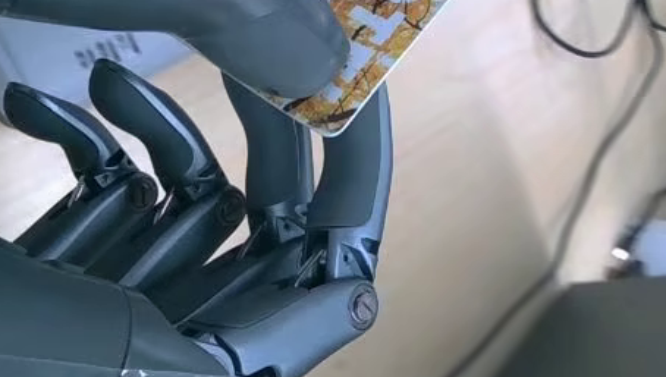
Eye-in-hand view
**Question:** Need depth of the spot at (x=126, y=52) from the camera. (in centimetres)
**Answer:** Estimated at 22.8 cm.

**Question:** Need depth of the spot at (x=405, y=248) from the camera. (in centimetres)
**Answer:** Estimated at 38.0 cm.

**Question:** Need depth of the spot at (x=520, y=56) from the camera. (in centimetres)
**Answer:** Estimated at 43.5 cm.

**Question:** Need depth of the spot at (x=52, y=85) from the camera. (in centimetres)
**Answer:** Estimated at 21.6 cm.

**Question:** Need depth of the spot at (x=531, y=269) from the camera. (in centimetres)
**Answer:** Estimated at 46.7 cm.

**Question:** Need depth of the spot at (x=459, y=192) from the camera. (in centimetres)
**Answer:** Estimated at 40.7 cm.

